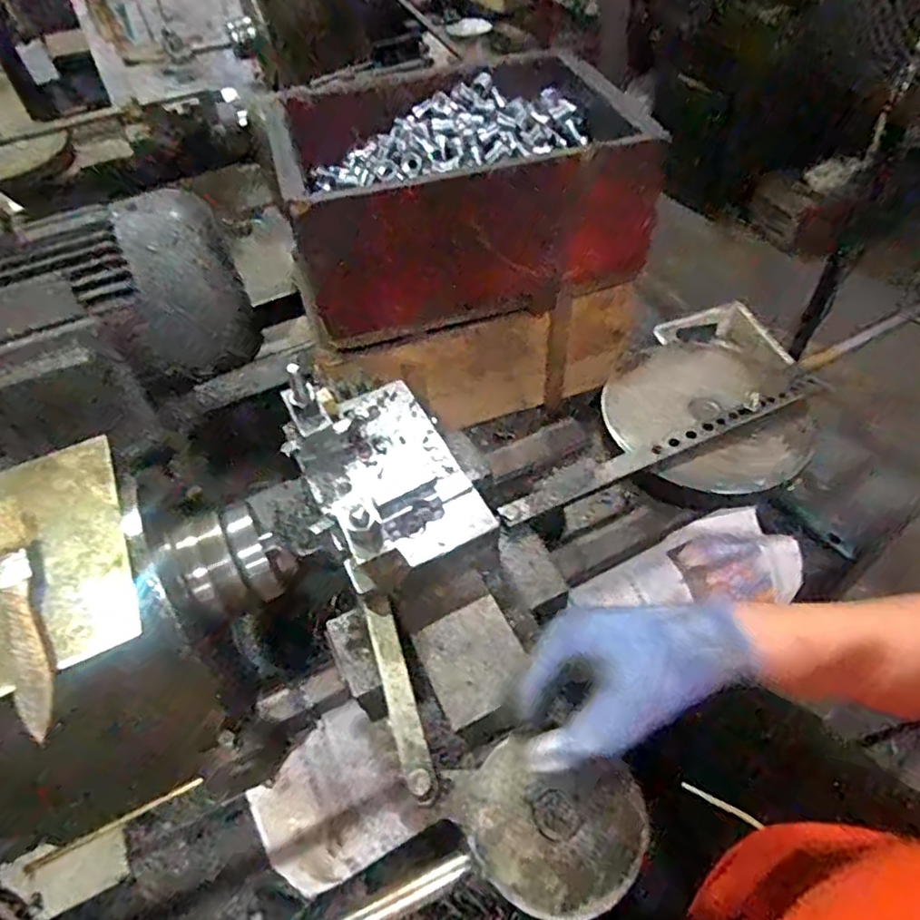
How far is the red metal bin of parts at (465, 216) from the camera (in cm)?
66.8
